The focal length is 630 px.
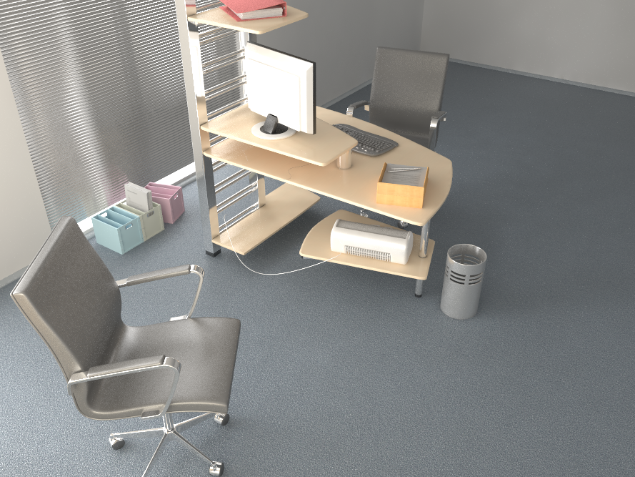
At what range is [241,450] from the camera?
9.09ft

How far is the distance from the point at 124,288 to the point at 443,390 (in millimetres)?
1938

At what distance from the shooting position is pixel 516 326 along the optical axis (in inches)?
136

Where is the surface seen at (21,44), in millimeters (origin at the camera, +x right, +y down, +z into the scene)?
(-1627, -1065, 3522)

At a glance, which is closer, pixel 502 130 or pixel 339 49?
pixel 502 130

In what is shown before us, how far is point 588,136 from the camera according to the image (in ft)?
18.3

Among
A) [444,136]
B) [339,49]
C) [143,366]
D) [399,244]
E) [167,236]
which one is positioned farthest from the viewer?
[339,49]

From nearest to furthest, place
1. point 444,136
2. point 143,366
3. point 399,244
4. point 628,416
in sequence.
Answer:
point 143,366 < point 628,416 < point 399,244 < point 444,136

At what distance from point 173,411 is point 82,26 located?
256cm

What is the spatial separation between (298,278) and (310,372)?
0.80m

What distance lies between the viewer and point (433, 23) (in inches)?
288

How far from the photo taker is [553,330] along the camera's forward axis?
3429 mm

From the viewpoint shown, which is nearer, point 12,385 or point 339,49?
point 12,385

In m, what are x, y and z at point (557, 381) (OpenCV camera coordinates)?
(1.19, 0.71, 3.11)

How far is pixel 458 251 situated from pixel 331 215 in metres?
0.83

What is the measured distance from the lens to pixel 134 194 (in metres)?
4.17

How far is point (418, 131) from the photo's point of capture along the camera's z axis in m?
4.35

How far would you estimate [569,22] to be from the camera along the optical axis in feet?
21.3

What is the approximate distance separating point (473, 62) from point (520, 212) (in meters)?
3.31

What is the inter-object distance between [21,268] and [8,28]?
4.56 feet

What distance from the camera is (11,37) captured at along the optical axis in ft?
11.4

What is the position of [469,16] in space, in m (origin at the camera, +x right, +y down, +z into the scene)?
(1.68, -2.45, 7.05)

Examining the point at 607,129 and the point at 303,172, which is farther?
the point at 607,129
